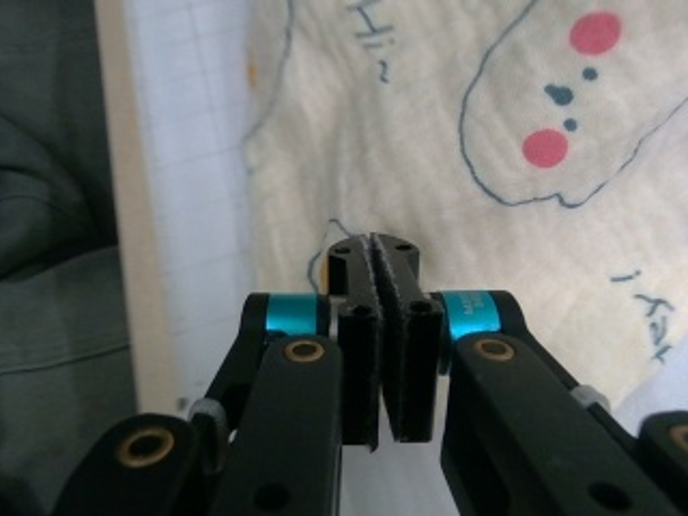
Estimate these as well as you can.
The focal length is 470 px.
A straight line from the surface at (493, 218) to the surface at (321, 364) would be 8.3 centimetres long.
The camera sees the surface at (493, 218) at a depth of 13.2 centimetres.
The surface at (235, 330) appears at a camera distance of 13.1 centimetres.
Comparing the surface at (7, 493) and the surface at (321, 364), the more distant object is the surface at (7, 493).
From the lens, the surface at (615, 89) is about 15.4 centimetres away.
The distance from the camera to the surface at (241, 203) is 14.9 centimetres.
